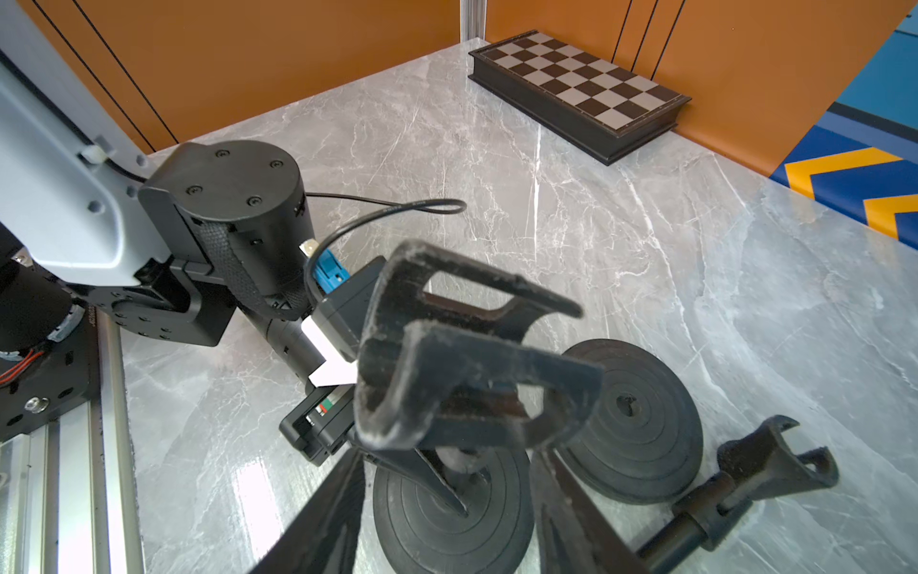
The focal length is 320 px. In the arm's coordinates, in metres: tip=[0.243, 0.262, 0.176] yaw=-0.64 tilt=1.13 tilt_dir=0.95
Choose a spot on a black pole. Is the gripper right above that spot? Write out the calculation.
Black pole: at (677, 541)
Going straight down, the gripper lands at: (458, 515)
Error right in the image ~ 0.131 m
Error up in the image ~ -0.012 m
Image right, in the arm's axes = (cos(yaw), sin(yaw)) = (cos(-0.64), sin(-0.64)) = (0.802, -0.597)
Image up, in the arm's axes = (-sin(yaw), cos(yaw)) = (0.597, 0.802)
Move = error right * image right + error up * image up = 0.131 * (0.802, -0.597) + (-0.012) * (0.597, 0.802) = (0.098, -0.088) m
Goal = tip + move = (0.243, 0.262) + (0.098, -0.088) = (0.341, 0.174) m
Distance to move = sqrt(0.098**2 + (-0.088)**2) = 0.132 m
Lined up (within 0.02 m)? 0.132 >= 0.02, so no
